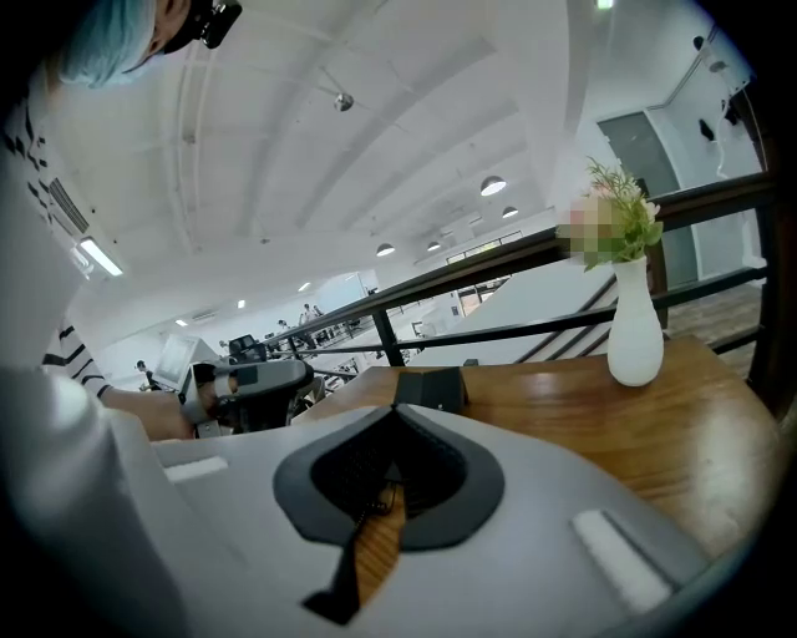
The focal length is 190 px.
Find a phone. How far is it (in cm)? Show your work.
Location: (429, 389)
Edges: (396, 390), (465, 390)
Size in pixels = 465 − 396 = 69 px
Physical size ≈ 12.9 cm
Depth = focal length × physical size / size in pixels = 190 × 12.9 / 69 = 35.5 cm
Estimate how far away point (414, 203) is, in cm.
468.8
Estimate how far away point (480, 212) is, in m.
4.790
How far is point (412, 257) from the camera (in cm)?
621.7
